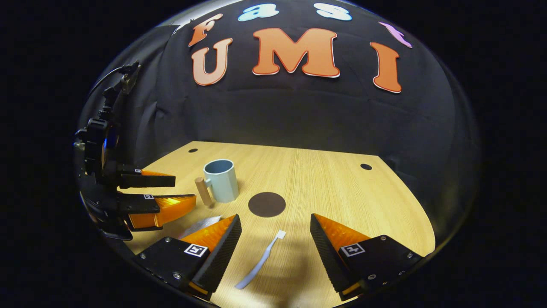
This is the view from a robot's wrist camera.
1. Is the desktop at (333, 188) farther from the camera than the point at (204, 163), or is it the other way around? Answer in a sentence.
The point at (204, 163) lies farther out.
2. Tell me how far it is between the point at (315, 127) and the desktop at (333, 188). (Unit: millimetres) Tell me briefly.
approx 335 millimetres
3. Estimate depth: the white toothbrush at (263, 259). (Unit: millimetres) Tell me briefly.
Close to 169 millimetres.
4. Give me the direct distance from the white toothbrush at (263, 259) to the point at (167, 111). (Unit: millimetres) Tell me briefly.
Somewhere around 949 millimetres.
